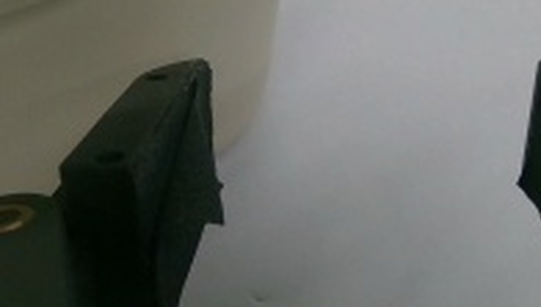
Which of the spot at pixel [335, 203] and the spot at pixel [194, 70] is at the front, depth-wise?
Of the two, the spot at pixel [335, 203] and the spot at pixel [194, 70], the one nearest the camera is the spot at pixel [194, 70].
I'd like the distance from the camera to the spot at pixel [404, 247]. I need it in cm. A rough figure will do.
Relative to the camera, the spot at pixel [404, 247] sits at a depth of 15 cm.
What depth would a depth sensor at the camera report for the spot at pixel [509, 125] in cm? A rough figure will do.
Measured from the camera, the spot at pixel [509, 125] is 17 cm away.
